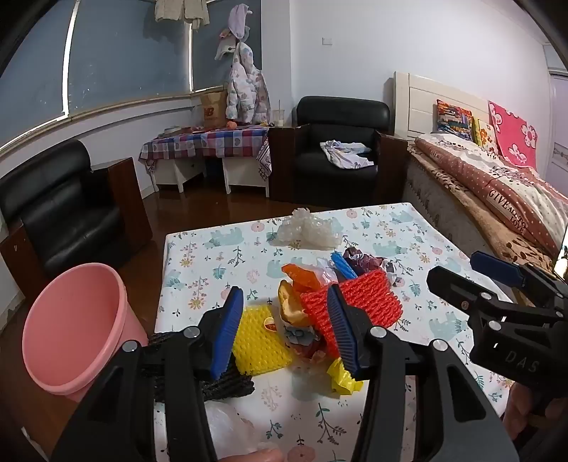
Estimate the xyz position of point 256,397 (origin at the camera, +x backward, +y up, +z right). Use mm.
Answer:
(-158, -150, -26)

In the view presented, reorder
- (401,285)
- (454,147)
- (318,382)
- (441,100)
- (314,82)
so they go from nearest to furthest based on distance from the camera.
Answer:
1. (318,382)
2. (401,285)
3. (454,147)
4. (441,100)
5. (314,82)

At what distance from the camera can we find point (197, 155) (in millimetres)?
1598

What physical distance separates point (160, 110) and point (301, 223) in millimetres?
2249

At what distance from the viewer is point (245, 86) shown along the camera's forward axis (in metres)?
1.470

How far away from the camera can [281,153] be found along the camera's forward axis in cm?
138.7

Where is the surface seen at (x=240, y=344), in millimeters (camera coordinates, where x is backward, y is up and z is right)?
(-187, -105, -43)

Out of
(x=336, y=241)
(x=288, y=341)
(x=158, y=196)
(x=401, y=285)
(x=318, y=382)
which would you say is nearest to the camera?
(x=318, y=382)

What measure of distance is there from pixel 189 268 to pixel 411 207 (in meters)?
0.474

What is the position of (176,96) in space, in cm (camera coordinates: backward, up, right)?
(-182.3, 149.7, -117.9)

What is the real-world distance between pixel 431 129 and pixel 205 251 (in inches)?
78.87

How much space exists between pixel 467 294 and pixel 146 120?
7.800 ft

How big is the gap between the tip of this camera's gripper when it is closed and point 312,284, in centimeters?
9.4

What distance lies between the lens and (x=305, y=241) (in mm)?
351

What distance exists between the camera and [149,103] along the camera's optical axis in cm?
152.6

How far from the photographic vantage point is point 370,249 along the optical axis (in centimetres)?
34.0

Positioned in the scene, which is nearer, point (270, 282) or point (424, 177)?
point (270, 282)

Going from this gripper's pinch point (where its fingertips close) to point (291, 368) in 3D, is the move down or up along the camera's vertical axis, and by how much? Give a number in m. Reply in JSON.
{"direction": "down", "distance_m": 0.096}

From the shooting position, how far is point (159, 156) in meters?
1.678

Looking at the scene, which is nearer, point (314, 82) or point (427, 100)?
point (427, 100)

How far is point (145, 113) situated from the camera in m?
1.526

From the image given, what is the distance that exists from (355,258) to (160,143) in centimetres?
198.4

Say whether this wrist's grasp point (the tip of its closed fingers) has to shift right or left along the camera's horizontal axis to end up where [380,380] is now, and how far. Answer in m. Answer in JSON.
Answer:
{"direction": "right", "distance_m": 0.028}

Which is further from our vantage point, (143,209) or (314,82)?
(314,82)

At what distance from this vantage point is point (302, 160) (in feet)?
4.509

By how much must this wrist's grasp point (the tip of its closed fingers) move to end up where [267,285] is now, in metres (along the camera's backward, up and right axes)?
(-0.153, -0.033, -0.023)
